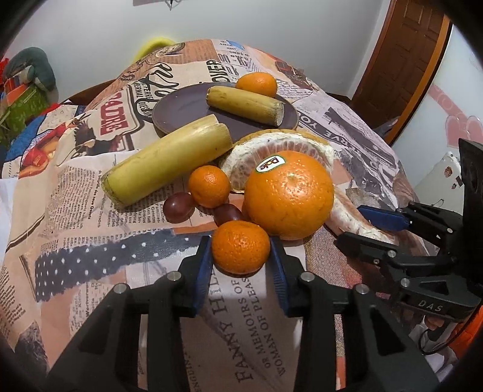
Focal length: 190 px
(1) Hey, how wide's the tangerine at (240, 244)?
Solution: 1.4 inches
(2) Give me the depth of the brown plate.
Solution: 9.3 inches
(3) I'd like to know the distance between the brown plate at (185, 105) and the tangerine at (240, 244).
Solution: 8.7 inches
